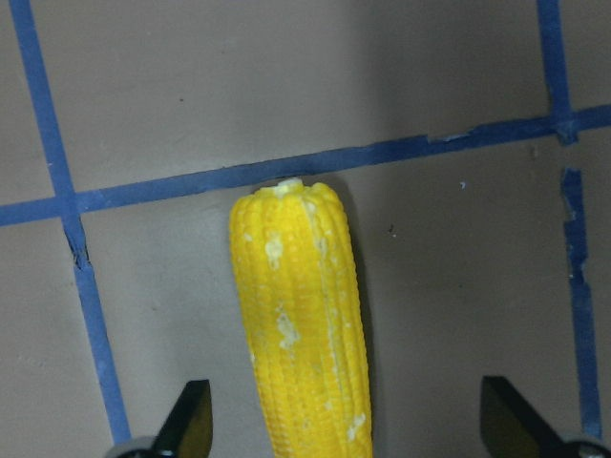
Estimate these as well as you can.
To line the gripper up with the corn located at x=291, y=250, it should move 1.9 cm left and 4.9 cm up.
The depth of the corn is 16.5 cm.
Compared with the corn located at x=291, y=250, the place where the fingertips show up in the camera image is lower.
